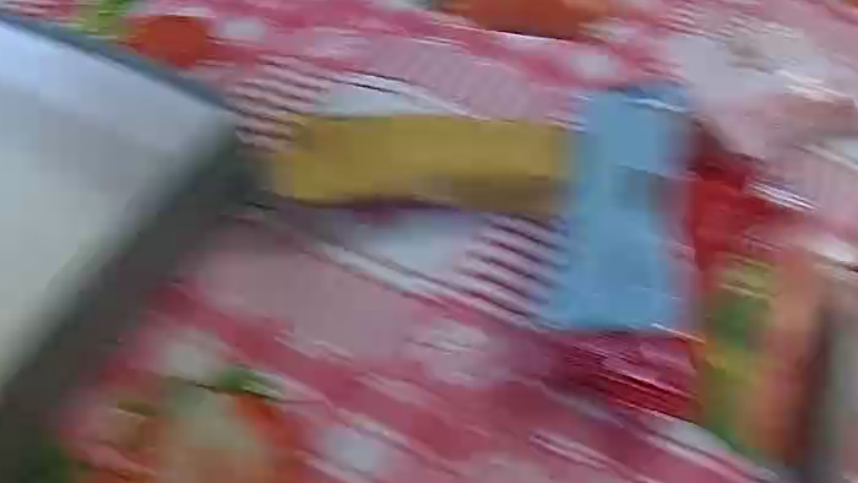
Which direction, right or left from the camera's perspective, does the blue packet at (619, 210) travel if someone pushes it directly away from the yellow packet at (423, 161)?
right
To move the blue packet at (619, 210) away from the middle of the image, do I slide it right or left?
right
